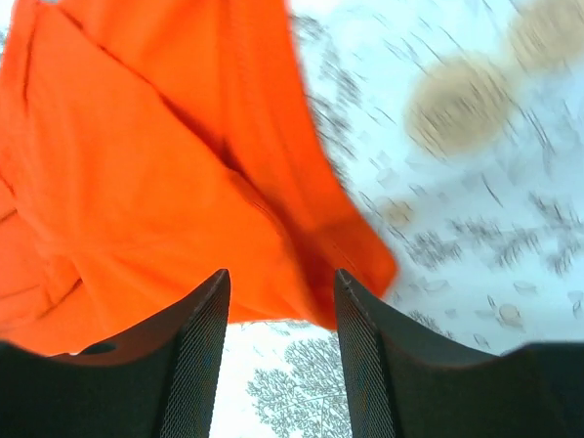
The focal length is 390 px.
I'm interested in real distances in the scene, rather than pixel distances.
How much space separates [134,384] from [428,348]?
5.3 centimetres

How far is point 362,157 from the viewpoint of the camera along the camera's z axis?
0.181 metres

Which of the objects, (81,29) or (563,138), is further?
(81,29)

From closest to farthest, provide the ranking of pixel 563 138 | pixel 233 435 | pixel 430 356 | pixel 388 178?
pixel 430 356 < pixel 563 138 < pixel 388 178 < pixel 233 435

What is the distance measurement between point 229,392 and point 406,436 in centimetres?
23.5

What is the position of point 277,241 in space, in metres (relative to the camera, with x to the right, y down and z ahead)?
(-0.007, 0.011, 0.189)

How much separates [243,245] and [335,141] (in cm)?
7.2

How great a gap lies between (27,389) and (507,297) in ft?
0.587

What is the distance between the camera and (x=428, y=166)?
16.9cm

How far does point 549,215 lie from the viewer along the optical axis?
15.3 centimetres

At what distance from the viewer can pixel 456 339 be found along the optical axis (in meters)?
0.184

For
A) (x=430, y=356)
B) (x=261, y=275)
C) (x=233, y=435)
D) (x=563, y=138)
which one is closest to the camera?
(x=430, y=356)

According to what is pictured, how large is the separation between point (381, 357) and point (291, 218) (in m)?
0.123

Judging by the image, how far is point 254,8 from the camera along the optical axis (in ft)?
0.591

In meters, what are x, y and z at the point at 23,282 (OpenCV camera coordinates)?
(-0.261, 0.061, 0.363)

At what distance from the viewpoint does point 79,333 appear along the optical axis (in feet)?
1.095

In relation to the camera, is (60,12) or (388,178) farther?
(60,12)

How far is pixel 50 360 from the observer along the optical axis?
0.133 feet

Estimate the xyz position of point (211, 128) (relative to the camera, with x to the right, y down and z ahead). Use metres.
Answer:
(-0.043, -0.048, 0.206)

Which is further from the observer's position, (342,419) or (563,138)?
(342,419)

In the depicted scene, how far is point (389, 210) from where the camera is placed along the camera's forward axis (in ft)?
0.597

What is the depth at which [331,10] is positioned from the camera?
0.556ft

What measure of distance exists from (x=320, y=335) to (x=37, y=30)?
0.260 m
